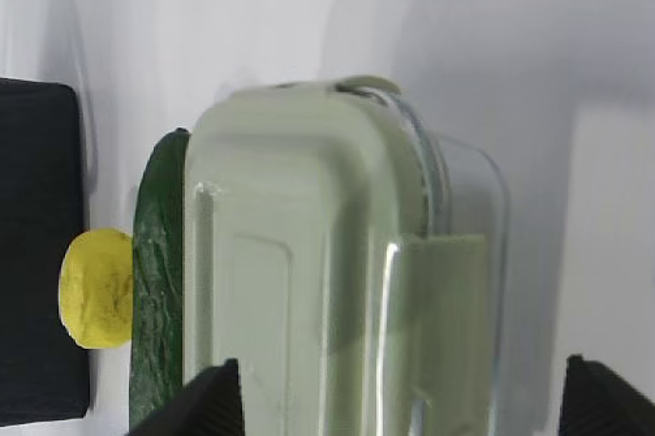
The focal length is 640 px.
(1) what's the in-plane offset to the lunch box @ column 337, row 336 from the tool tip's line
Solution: 1.3 centimeters left; 0.3 centimeters up
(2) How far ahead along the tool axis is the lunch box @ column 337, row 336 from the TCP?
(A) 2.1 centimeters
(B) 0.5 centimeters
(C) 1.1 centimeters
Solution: (A) 2.1 centimeters
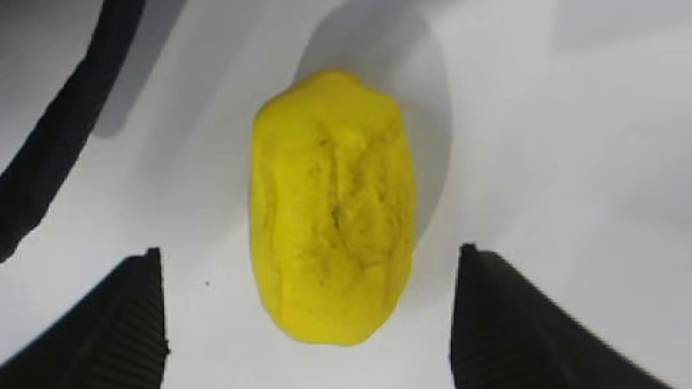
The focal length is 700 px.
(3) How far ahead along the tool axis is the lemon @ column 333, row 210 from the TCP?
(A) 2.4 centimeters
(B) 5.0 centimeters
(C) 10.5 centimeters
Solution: (B) 5.0 centimeters
